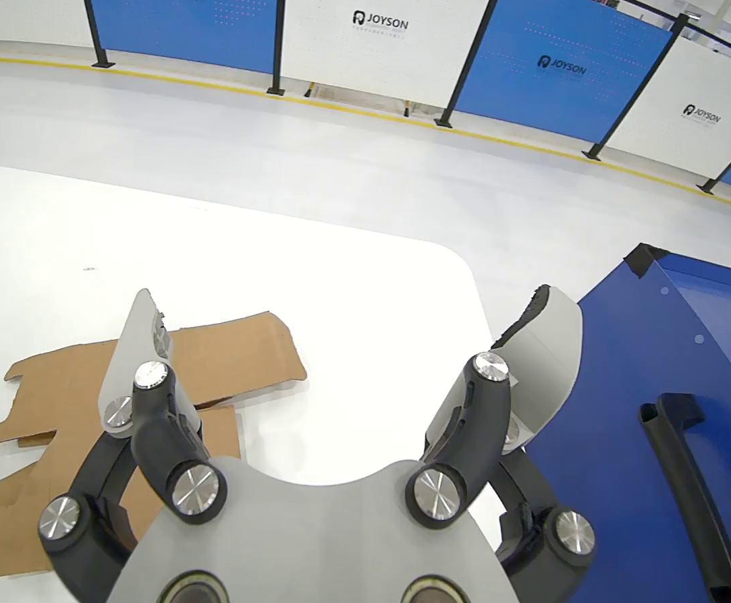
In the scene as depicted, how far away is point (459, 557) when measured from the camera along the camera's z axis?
5.8 cm

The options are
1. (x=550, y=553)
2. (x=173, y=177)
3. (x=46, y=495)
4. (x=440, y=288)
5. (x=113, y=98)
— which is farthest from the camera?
(x=113, y=98)

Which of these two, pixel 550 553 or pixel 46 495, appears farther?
pixel 46 495

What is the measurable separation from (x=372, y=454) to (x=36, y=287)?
0.347 m

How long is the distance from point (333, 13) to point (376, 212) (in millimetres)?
1608

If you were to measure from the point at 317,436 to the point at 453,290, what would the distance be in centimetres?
23.1

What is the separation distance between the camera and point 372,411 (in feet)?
0.941

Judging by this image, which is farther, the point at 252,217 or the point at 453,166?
the point at 453,166

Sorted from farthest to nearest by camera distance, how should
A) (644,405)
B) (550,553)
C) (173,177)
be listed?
(173,177) → (644,405) → (550,553)

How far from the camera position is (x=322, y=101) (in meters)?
2.465

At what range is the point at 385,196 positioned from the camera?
1775 millimetres

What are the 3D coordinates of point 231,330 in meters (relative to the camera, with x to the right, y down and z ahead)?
(-0.126, 0.028, 0.284)

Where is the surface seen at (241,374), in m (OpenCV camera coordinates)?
(-0.102, 0.059, 0.253)

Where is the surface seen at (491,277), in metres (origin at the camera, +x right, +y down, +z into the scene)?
(0.554, -0.103, 1.545)

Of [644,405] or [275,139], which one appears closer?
[644,405]

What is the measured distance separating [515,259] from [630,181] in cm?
212.4

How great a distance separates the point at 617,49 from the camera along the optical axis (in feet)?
7.936

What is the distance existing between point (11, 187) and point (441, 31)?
2.756m

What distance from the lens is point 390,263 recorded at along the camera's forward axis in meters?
0.406

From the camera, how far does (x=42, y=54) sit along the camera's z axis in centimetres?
201.5

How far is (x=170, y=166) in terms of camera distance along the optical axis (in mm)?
1508

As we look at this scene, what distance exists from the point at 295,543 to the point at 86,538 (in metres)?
0.045

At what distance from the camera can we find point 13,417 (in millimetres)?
196
